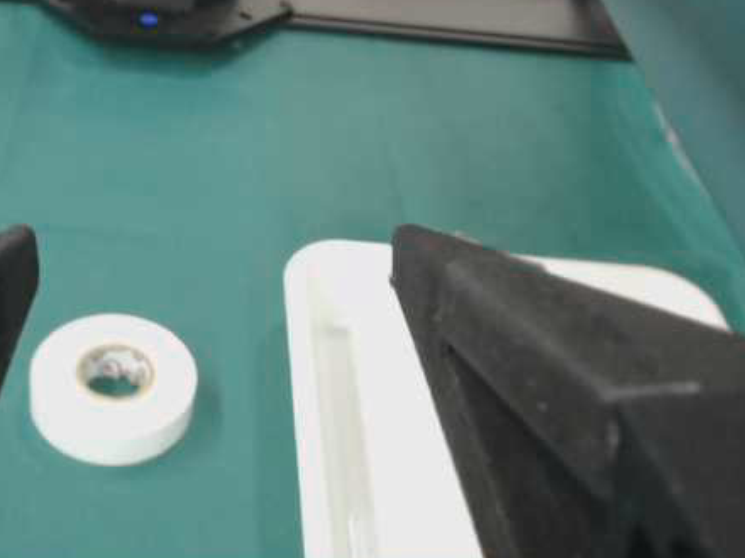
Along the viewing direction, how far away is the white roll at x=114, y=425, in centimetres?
47 cm
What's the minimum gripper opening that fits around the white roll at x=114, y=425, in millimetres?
73 mm
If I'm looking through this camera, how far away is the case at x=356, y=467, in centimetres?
48 cm
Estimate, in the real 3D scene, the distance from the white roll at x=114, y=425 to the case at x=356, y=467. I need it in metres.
0.11 m
